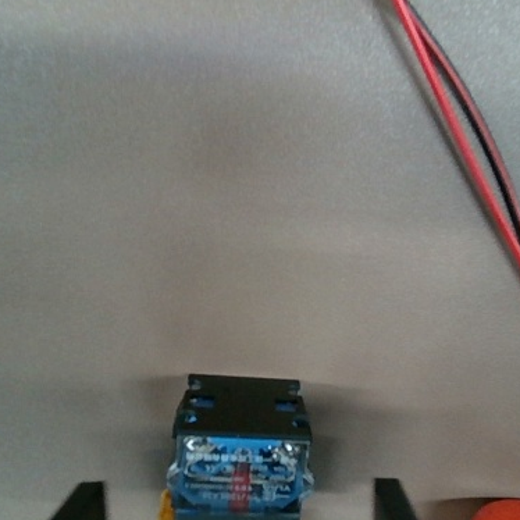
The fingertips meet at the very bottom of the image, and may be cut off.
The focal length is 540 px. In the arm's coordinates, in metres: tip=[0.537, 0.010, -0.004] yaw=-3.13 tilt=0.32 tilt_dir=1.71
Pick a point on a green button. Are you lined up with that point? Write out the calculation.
Green button: pixel (241, 473)
Spot straight below the gripper: (241, 498)
Error right in the picture ≈ 0.001 m
Error up in the picture ≈ 0.029 m
Picture right, in the arm's axes = (cos(yaw), sin(yaw)) = (cos(-3.13), sin(-3.13)) = (-1.000, -0.012)
Picture up, in the arm's axes = (-sin(yaw), cos(yaw)) = (0.012, -1.000)
Move = error right · picture right + error up · picture up = 0.001 · (-1.000, -0.012) + 0.029 · (0.012, -1.000) = (-0.001, -0.029) m
New position = tip + move = (0.537, 0.010) + (-0.001, -0.029) = (0.536, -0.019) m
Distance to move = √((-0.001)² + (-0.029)²) = 0.029 m
Lined up (within 0.02 m)? 0.029 ≥ 0.02, so no
